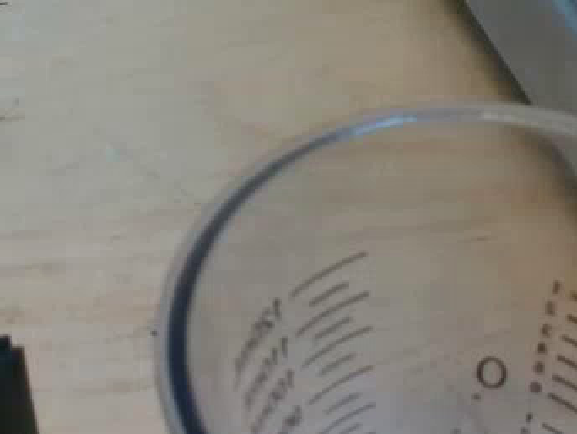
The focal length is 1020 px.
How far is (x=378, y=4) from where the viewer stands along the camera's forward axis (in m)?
0.339

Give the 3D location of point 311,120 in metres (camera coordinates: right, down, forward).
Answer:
(0.007, -0.028, 0.293)

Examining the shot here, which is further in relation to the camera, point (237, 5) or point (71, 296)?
point (237, 5)

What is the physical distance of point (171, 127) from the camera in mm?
290

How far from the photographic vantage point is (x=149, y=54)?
1.038 ft

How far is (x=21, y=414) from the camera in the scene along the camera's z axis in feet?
0.381

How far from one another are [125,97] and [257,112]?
1.55 inches

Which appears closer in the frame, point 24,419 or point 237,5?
point 24,419

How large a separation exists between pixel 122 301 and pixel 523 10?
12.8 cm

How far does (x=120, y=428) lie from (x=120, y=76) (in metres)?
0.127

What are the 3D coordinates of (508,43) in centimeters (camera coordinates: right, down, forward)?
(6.1, -4.8, 27.9)

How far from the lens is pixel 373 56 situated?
317 millimetres

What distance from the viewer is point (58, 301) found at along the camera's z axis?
0.794 ft

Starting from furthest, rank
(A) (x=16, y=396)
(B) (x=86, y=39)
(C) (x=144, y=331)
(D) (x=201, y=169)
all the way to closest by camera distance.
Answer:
(B) (x=86, y=39)
(D) (x=201, y=169)
(C) (x=144, y=331)
(A) (x=16, y=396)

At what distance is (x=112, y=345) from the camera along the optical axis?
23.2 centimetres

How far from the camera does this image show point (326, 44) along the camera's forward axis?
322 millimetres

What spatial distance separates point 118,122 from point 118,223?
0.139ft

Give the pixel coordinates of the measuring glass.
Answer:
(464, 301)
